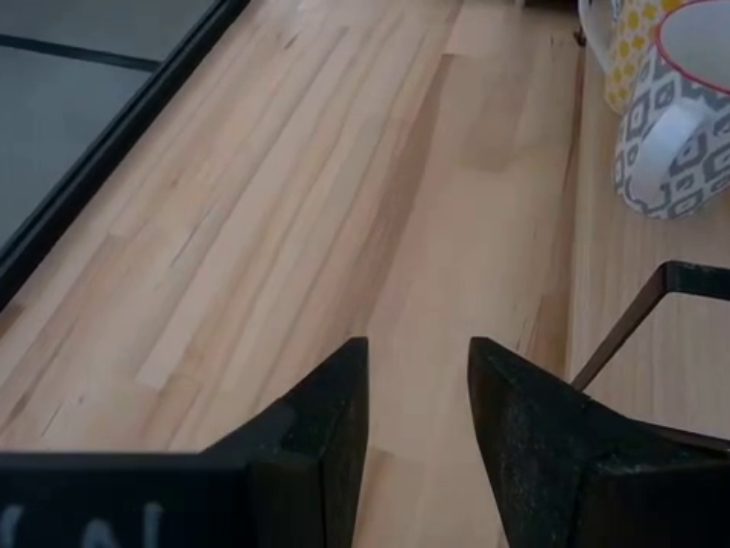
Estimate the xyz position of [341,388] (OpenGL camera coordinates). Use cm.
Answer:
(-0.4, -1.8, -7.8)

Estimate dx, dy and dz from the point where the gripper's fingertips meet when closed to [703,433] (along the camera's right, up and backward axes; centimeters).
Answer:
(16.1, -6.2, -13.7)

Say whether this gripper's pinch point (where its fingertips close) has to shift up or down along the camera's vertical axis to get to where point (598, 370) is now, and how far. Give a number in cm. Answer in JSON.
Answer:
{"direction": "down", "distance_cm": 2.2}

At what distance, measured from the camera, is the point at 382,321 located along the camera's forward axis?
346 mm

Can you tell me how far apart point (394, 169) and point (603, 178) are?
16.5 centimetres

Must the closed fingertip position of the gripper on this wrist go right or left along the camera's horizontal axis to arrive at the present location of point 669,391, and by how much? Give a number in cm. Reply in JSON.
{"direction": "right", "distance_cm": 15.1}

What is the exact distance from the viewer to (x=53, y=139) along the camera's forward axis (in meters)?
1.60

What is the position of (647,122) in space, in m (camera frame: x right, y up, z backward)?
(0.152, 0.082, -0.259)

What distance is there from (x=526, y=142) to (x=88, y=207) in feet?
1.26

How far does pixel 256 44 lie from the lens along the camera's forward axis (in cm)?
53.9

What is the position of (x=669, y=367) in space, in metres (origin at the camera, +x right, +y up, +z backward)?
(0.170, -0.052, -0.265)

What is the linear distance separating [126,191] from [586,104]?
15.61 inches

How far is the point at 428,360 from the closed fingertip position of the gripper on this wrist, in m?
0.22

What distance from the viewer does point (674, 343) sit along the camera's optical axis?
10.74 inches

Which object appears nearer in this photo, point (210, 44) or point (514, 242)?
point (514, 242)

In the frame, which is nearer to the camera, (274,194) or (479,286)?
(479,286)

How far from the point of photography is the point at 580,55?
1.579ft

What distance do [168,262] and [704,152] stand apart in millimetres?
367

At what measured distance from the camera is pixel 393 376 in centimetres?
32.4

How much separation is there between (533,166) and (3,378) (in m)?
0.43

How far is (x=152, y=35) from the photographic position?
6.179 ft

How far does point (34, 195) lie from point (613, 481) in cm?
174.7

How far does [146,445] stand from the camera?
1.037 feet

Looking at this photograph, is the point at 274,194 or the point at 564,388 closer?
the point at 564,388

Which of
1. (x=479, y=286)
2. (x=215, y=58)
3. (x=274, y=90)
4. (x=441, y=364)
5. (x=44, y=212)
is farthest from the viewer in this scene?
(x=215, y=58)

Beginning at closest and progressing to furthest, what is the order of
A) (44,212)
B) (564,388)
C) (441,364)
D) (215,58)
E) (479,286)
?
(564,388) → (441,364) → (479,286) → (44,212) → (215,58)

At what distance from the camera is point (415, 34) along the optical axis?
20.63 inches
